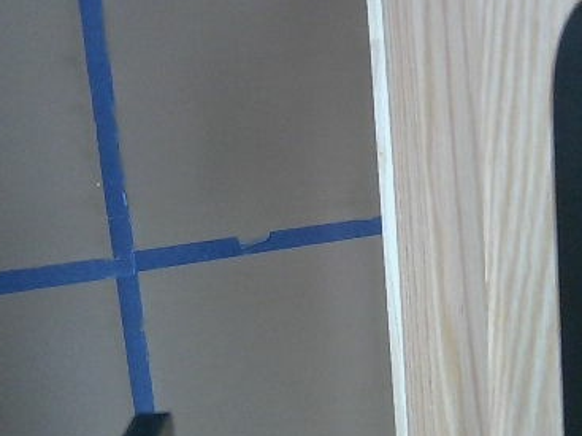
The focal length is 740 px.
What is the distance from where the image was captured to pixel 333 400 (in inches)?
15.40

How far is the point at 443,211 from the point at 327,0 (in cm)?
11.8

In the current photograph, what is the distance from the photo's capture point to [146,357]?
35.6cm

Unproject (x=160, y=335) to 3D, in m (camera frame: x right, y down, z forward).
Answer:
(-0.062, 0.056, 0.356)

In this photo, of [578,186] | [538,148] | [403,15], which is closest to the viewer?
[578,186]

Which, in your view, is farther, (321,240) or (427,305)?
(321,240)

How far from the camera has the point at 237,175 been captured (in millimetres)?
357

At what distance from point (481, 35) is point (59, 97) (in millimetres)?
178

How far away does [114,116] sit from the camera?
13.22 inches

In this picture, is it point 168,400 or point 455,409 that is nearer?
point 455,409

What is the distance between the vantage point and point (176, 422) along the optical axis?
14.37 inches

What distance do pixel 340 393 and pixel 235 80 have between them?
171 millimetres

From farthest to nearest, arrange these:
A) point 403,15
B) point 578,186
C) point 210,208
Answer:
point 210,208 > point 403,15 > point 578,186

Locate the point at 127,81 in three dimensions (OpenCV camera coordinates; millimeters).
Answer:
(-71, -60, 335)

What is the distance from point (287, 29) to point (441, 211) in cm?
11.3

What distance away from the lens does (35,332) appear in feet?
1.110

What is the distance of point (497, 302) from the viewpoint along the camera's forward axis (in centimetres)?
27.5

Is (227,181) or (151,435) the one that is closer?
(151,435)

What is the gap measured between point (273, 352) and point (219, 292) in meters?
0.043

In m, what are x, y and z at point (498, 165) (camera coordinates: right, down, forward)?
(0.075, -0.019, 0.265)

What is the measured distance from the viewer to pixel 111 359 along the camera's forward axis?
13.80 inches

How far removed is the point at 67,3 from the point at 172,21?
0.044m

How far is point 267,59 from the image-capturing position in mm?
354
